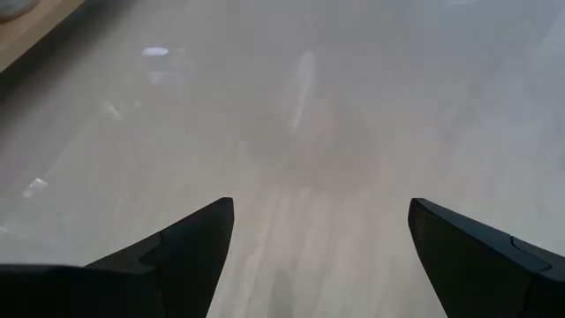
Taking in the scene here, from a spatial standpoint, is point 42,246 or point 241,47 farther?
point 241,47

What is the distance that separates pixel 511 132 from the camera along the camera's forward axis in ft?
0.537

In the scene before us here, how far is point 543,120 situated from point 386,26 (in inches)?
5.24

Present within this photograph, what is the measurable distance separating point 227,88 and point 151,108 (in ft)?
0.214

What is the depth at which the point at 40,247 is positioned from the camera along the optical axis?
0.584ft

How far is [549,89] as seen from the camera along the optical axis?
0.175m

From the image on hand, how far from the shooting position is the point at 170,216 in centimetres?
17.4

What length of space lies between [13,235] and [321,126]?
0.710ft

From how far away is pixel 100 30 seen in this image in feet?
1.089

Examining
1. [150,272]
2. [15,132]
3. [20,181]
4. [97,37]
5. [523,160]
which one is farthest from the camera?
[97,37]

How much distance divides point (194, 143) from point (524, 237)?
0.645 ft

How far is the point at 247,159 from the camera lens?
0.615 ft

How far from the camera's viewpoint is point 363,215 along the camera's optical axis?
0.152 meters

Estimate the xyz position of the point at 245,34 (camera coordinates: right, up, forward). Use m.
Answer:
(-0.037, 0.121, 0.270)

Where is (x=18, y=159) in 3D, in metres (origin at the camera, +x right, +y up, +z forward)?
(-0.216, 0.002, 0.229)

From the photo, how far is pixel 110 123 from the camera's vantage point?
23.3cm

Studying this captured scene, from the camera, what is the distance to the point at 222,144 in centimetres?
19.8

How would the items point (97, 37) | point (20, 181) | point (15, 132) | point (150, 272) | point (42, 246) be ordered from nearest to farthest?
point (150, 272) < point (42, 246) < point (20, 181) < point (15, 132) < point (97, 37)

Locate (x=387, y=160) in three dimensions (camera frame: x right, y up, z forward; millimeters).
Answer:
(60, 1, 168)

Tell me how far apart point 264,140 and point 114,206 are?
107 millimetres

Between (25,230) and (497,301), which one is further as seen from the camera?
(25,230)

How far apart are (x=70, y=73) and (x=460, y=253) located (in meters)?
0.360

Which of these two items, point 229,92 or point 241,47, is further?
point 241,47
